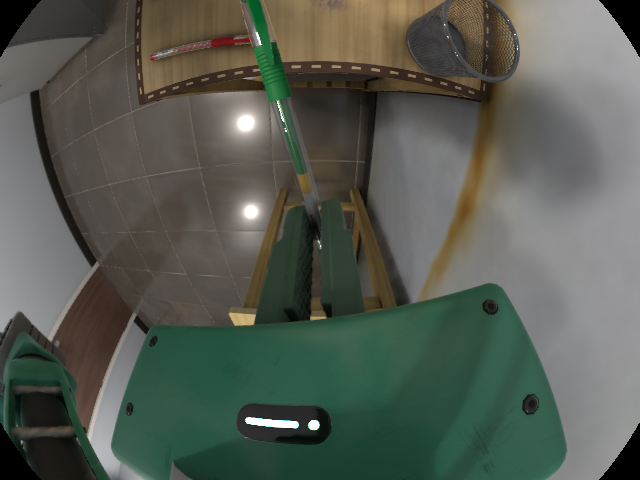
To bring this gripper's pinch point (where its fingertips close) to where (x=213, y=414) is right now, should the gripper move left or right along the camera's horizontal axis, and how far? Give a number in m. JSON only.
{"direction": "left", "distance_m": 0.021}

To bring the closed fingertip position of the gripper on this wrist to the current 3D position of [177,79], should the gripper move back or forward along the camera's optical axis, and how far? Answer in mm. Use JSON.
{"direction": "forward", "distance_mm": 39}

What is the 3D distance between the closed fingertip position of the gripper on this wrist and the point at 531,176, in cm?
23.7

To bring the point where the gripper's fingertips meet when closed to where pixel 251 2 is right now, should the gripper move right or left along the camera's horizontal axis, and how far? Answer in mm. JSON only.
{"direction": "left", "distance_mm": 26}

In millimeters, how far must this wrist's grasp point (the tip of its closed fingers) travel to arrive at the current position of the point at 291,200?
1018

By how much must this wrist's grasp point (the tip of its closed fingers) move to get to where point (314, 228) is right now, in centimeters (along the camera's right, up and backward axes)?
(-0.1, -1.7, 2.0)

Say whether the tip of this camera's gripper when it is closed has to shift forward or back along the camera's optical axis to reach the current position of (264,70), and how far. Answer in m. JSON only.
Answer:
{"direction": "back", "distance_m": 0.072}

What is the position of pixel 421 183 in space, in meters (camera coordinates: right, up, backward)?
(0.228, 0.127, -0.451)

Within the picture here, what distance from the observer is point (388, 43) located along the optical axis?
0.557 ft

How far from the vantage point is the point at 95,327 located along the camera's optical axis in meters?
1.30

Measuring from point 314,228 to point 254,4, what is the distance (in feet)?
0.39

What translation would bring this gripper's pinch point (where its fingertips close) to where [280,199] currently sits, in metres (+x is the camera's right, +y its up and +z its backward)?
(-0.178, 0.161, -0.844)

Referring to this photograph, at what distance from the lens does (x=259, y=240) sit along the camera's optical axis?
129.4 centimetres

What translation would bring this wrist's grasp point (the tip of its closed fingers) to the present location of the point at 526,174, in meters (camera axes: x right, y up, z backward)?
(0.232, 0.050, -0.019)

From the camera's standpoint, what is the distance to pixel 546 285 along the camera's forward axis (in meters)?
0.14

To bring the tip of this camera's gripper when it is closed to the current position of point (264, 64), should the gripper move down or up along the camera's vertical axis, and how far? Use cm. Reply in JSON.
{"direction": "up", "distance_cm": 5.1}

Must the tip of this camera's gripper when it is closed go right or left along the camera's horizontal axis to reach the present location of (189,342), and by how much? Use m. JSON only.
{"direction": "left", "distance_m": 0.035}

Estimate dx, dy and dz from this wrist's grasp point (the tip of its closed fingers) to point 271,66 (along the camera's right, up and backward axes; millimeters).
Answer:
(-19, 50, 73)
